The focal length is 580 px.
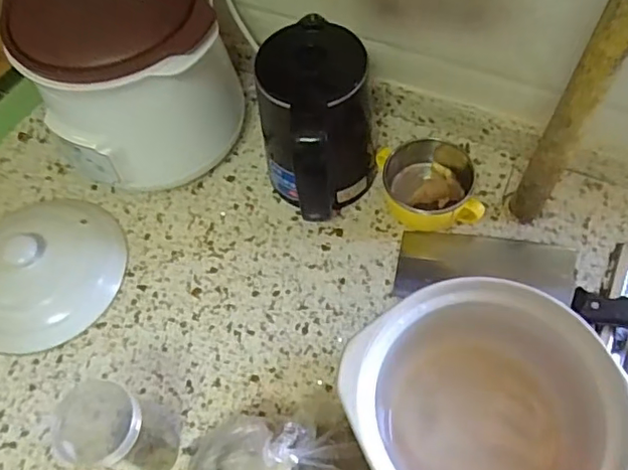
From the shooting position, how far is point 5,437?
566mm

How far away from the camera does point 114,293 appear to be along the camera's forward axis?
24.75 inches

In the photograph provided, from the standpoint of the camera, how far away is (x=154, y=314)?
617mm

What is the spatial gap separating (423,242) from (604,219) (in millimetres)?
198

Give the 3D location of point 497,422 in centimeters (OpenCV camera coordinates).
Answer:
(16.5, 16.9, 51.8)

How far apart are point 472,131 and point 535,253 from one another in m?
0.164

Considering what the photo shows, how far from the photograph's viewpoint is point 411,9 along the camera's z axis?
614 millimetres

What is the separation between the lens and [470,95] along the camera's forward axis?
2.138ft

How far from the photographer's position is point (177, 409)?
1.850 feet

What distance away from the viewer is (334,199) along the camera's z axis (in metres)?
0.639

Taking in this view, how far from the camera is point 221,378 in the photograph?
576 millimetres

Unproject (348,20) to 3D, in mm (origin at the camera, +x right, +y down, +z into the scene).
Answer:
(40, -244, 661)

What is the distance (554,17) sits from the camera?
0.529 m

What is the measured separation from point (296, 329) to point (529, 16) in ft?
1.236

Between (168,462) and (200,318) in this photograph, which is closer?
(168,462)

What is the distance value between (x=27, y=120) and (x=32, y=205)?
140mm

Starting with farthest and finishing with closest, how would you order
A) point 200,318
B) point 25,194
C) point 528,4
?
point 25,194
point 200,318
point 528,4

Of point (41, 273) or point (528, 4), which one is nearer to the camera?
point (528, 4)

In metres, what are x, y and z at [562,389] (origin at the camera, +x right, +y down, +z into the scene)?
(0.218, 0.136, 0.505)

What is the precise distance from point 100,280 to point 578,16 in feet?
1.763

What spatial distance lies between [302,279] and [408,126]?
0.240 metres

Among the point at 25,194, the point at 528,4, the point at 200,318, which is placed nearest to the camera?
the point at 528,4

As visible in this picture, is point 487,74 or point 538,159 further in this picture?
point 487,74
